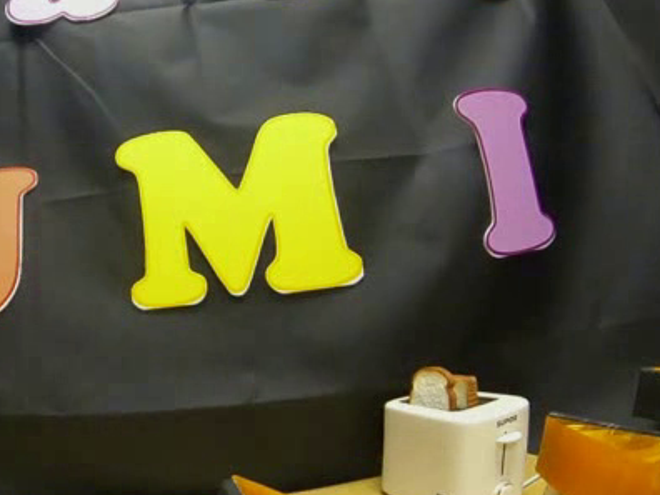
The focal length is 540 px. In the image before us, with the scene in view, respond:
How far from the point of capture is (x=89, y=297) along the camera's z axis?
67.1cm

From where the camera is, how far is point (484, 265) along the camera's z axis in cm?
75.3

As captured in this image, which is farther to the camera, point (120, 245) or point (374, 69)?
point (374, 69)

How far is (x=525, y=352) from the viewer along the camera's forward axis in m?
0.762

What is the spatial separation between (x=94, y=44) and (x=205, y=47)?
0.616 feet

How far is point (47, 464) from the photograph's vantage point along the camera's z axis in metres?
0.599

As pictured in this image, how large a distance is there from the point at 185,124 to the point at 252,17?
9.59 inches

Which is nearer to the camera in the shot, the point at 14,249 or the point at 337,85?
the point at 14,249

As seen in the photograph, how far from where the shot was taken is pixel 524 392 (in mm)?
755

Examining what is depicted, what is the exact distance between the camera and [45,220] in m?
0.687

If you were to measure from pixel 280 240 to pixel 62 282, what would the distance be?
1.033ft

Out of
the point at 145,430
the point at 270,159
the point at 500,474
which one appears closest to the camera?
the point at 500,474

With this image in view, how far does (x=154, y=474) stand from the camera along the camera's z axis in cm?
64.5

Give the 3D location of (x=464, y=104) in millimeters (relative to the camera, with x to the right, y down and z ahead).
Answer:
(224, -238, 780)

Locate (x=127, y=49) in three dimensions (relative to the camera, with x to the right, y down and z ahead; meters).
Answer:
(-0.293, -0.365, 0.748)

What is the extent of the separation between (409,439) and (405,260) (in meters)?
0.264

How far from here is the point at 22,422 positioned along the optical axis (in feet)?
1.943

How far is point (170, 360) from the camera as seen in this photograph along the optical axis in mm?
668

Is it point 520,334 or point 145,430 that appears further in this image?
point 520,334

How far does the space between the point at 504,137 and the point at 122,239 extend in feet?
1.958

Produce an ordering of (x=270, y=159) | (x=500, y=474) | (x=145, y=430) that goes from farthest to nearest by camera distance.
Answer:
(x=270, y=159) > (x=145, y=430) > (x=500, y=474)

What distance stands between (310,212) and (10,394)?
19.91 inches

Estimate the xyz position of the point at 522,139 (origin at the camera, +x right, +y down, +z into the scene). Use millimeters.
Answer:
(313, -180, 775)
